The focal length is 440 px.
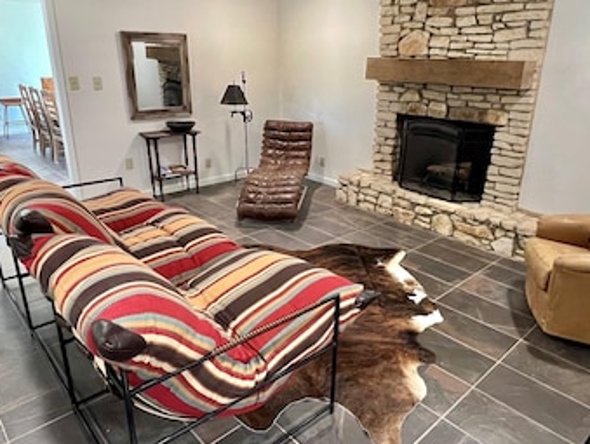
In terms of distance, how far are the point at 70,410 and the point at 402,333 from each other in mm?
1735

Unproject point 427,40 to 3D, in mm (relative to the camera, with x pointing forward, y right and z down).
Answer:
(4073, 1263, -1723)

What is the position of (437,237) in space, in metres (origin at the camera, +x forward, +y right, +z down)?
(3.95, 1.30, 0.14)

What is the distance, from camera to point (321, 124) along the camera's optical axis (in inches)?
217

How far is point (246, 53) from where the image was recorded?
5414mm

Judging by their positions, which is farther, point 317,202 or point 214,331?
point 317,202

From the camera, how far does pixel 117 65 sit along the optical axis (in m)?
4.49

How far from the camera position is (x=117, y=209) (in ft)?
9.59

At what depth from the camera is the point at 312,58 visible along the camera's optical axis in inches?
210

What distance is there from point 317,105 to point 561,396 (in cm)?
421

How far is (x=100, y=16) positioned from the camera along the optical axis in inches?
167

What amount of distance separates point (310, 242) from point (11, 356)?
2233mm

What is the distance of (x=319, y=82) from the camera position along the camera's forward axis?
5.36 m

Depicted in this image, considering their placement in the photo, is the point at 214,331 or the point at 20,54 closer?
the point at 214,331

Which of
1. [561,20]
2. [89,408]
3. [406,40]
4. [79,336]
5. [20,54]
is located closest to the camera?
[79,336]

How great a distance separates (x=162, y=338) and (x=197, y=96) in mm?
4378

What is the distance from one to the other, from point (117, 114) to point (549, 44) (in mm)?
4077

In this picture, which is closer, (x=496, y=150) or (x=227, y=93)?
(x=496, y=150)

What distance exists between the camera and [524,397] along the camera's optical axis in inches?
82.2

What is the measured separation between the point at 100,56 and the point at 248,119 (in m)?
1.85

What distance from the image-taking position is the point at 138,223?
9.40ft

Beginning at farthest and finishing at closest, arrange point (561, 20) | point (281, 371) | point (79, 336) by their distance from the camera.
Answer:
point (561, 20), point (281, 371), point (79, 336)

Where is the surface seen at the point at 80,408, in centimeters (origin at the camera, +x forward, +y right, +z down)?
(202, -95, 82)
